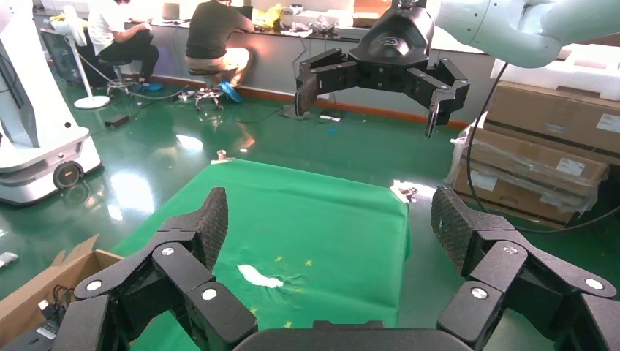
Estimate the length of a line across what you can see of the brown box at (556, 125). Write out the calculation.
Actual size ≈ 26.8 cm
Edges: (551, 147), (565, 91)
Apparent size = √((565 - 551)² + (147 - 91)²) = 58 px
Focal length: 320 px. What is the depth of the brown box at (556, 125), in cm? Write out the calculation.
Depth = focal length · actual size / apparent size = 320 · 26.8 / 58 = 147.9 cm
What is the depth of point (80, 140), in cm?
190.9
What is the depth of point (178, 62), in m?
3.48
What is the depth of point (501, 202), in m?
1.82
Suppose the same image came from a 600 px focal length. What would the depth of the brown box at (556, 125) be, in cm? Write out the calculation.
Depth = focal length · actual size / apparent size = 600 · 26.8 / 58 = 277.2 cm
